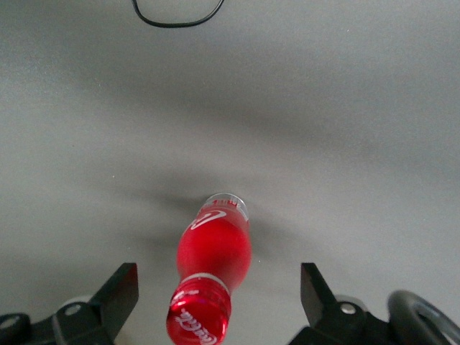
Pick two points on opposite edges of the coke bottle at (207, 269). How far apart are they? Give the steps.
Real size ≈ 4.2 cm
Edge pixels: (178, 265), (244, 275)
Size in pixels = sqrt((244 - 178)^2 + (275 - 265)^2) = 67 px
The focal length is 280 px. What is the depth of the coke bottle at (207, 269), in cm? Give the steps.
Depth = focal length * real size / size in pixels = 280 * 4.2 / 67 = 17.6 cm
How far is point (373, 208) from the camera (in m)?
0.290
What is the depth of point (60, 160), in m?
0.292
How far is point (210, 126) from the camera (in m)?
0.286
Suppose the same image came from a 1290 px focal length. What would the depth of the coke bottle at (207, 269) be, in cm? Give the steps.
Depth = focal length * real size / size in pixels = 1290 * 4.2 / 67 = 80.9 cm
